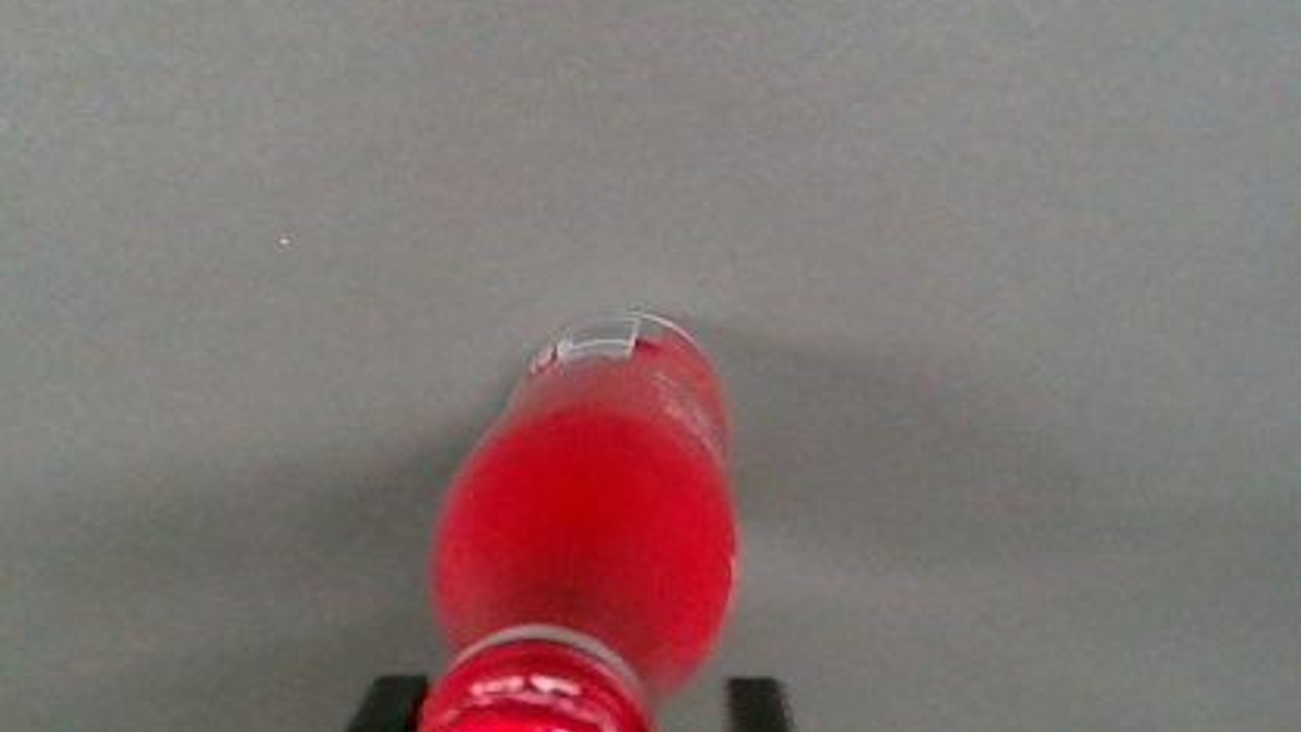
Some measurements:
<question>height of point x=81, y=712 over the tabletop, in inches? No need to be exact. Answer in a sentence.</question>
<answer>Point x=81, y=712 is 0 inches above the tabletop.</answer>
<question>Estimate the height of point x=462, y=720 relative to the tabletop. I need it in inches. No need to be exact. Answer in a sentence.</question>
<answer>Measured up from the tabletop, point x=462, y=720 is at 7 inches.</answer>
